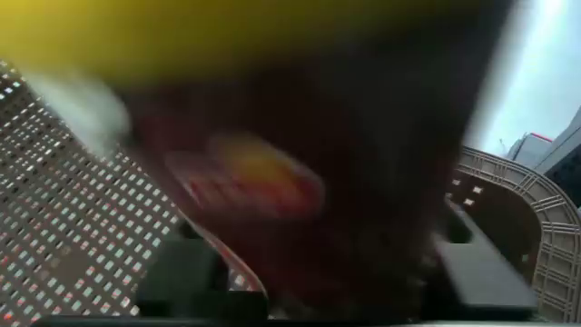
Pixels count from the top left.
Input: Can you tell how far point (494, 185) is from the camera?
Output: Estimated at 0.161 metres.
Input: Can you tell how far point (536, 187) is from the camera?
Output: Estimated at 0.156 metres.
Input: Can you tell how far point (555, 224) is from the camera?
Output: Estimated at 0.144 metres.
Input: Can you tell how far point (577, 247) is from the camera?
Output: Estimated at 0.137 metres.
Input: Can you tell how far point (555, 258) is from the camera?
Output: Estimated at 0.136 metres.
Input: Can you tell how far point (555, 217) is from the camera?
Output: Estimated at 0.146 metres.
